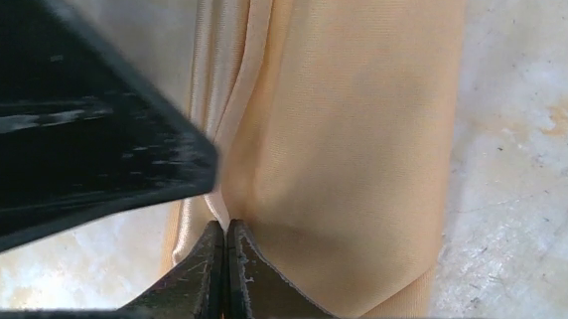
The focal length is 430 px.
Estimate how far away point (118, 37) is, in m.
0.17
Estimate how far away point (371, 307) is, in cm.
14.0
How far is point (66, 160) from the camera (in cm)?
8.7
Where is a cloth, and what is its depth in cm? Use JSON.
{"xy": [331, 21], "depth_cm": 13.9}
